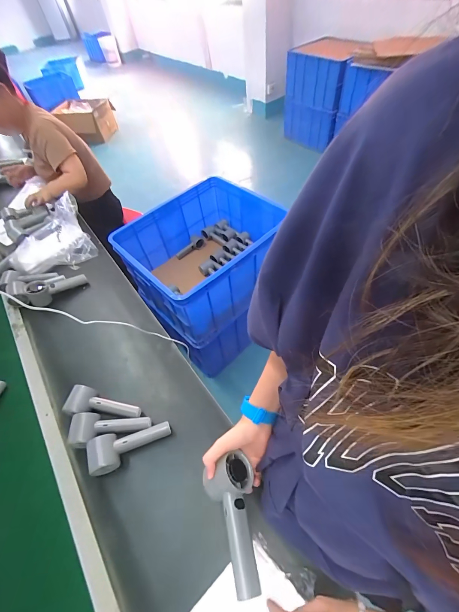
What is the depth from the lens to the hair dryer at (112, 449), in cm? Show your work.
Opposite edges: (86, 454), (171, 433)
Physical size across the view ≈ 17.6 cm
Size in pixels = sqrt((171 - 86)^2 + (454 - 433)^2) = 88 px
Focal length ≈ 280 px
Depth = focal length * physical size / size in pixels = 280 * 17.6 / 88 = 56.0 cm
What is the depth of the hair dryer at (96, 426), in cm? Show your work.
Opposite edges: (68, 442), (149, 417)
Physical size across the view ≈ 17.9 cm
Size in pixels = sqrt((149 - 68)^2 + (442 - 417)^2) = 85 px
Depth = focal length * physical size / size in pixels = 280 * 17.9 / 85 = 59.0 cm
